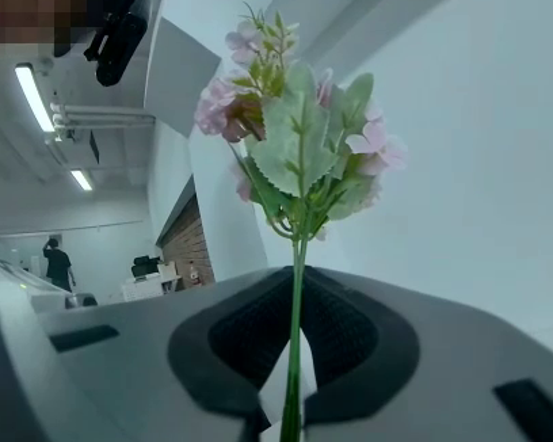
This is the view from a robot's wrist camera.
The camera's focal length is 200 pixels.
Input: I want to know how far the spot at pixel (420, 132) is from the camera.
A) 48.3 centimeters
B) 91.7 centimeters
C) 25.4 centimeters
D) 13.4 centimeters
Output: C
Input: depth from camera for the spot at pixel (374, 233)
A) 119.4 centimeters
B) 21.4 centimeters
C) 67.3 centimeters
D) 38.0 centimeters
Output: D
Input: How far from the camera would you say the spot at pixel (228, 205) is?
A) 94.5 centimeters
B) 23.9 centimeters
C) 47.5 centimeters
Output: C
Input: So how far away from us is the spot at pixel (193, 209) in this picture?
A) 37.4 centimeters
B) 162.7 centimeters
C) 339.3 centimeters
D) 78.1 centimeters
Output: B
Input: Which of the spot at pixel (222, 86) and the spot at pixel (424, 98) is at the greater distance from the camera?
A) the spot at pixel (424, 98)
B) the spot at pixel (222, 86)
Output: A
